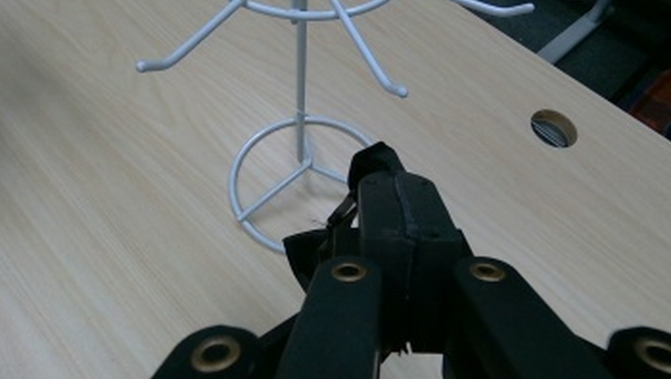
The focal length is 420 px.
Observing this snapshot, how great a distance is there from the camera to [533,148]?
40.4cm

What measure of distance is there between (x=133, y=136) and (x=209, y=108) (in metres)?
0.071

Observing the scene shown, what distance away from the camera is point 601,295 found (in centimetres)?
33.6

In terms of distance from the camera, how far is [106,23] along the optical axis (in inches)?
17.20

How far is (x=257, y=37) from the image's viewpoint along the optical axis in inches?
17.50

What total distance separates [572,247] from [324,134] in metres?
0.243

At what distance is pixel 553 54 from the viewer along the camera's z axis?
4.747 ft

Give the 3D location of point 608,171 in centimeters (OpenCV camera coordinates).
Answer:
(27.1, -1.8, 39.8)

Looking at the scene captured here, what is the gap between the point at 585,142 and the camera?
413mm

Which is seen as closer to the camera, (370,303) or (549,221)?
(370,303)

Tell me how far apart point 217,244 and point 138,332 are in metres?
0.080

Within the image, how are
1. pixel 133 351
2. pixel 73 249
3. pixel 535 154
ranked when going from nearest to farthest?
pixel 133 351 < pixel 73 249 < pixel 535 154

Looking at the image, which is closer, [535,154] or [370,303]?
[370,303]

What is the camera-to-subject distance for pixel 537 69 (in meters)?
0.459

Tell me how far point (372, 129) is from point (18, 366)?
320mm

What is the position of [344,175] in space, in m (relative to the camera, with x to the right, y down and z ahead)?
(0.008, -0.013, 0.371)

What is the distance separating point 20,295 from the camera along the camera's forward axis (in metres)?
0.302

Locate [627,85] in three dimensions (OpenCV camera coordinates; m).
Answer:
(0.804, -0.287, 1.093)

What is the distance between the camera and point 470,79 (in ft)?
1.451

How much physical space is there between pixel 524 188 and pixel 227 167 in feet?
0.889

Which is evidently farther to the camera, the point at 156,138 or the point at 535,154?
the point at 535,154

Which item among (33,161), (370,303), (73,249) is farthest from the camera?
(33,161)

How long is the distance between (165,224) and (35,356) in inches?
4.57
